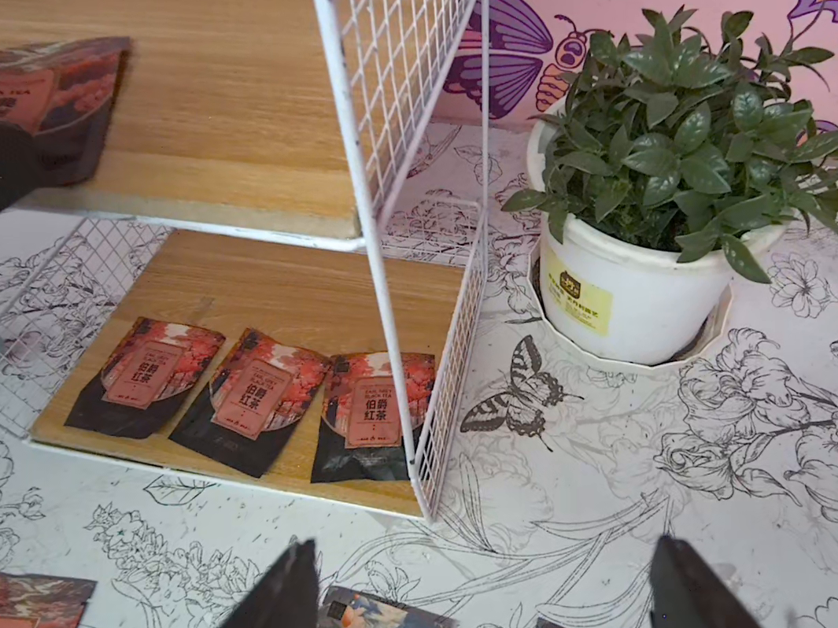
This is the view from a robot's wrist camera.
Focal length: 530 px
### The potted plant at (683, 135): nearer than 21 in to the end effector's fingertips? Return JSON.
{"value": true}

